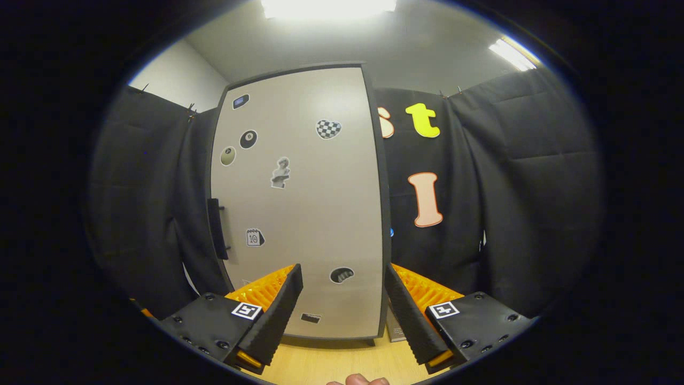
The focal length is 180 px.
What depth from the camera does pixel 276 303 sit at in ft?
0.26

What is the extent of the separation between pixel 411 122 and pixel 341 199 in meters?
1.01

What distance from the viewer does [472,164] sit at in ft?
2.25

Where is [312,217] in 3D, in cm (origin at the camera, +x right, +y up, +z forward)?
(-5.4, -4.2, 30.0)

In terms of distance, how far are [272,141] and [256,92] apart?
0.18 meters

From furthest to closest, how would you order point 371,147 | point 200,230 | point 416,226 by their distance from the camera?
point 416,226, point 200,230, point 371,147

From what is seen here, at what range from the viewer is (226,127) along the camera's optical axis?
0.998ft

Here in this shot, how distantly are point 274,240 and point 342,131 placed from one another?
0.877 feet

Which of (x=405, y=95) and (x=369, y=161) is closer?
(x=369, y=161)

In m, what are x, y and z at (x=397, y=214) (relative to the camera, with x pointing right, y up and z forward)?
(0.315, -0.114, 0.937)

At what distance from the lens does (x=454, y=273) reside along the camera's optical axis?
725 millimetres

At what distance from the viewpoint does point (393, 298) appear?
0.11 metres

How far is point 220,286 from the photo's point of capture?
604 mm

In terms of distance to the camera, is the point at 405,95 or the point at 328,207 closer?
the point at 328,207

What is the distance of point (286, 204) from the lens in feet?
0.99

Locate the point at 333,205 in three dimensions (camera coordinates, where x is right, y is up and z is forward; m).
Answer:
(-0.015, -0.017, 0.298)

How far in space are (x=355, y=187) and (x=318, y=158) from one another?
0.290ft

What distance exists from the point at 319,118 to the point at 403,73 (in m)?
1.15

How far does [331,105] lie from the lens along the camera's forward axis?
0.29 m

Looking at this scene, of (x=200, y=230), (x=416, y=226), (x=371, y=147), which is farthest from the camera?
(x=416, y=226)

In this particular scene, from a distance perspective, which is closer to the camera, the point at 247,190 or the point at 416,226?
the point at 247,190

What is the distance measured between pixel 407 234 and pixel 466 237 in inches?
13.81

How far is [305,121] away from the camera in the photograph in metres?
0.30
